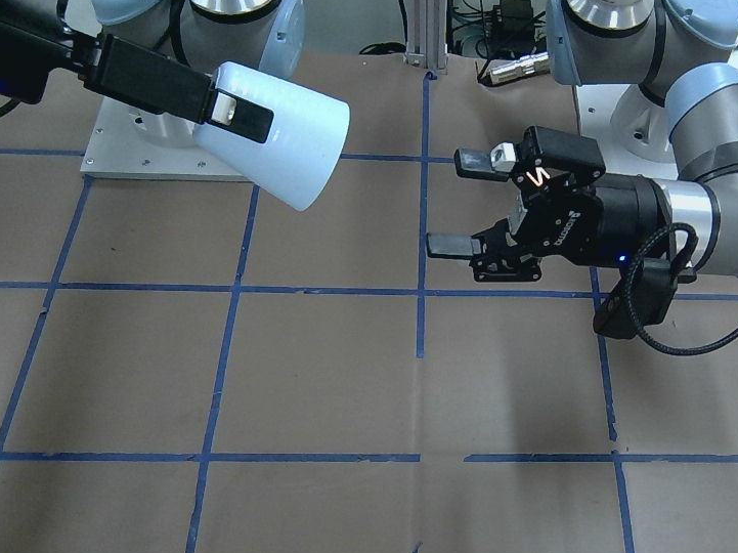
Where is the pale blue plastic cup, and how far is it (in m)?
(305, 152), 0.477 m
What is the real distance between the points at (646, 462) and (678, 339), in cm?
18.4
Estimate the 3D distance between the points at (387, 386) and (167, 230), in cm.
39.6
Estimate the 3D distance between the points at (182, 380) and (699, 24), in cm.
79.7
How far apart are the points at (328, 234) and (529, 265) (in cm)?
48.3
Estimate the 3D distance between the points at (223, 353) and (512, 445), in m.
0.386
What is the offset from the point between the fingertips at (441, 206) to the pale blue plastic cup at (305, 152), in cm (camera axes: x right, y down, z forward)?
-8.8, -2.3, -6.5
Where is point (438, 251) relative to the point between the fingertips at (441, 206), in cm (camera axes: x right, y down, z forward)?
-0.4, 2.9, 3.4
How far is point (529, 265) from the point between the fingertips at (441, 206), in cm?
10.8
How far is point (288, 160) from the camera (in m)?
0.475
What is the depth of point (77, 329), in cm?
91.7
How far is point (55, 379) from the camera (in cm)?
88.2
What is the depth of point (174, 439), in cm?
85.0
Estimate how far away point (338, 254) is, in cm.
99.2
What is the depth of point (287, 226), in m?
1.017
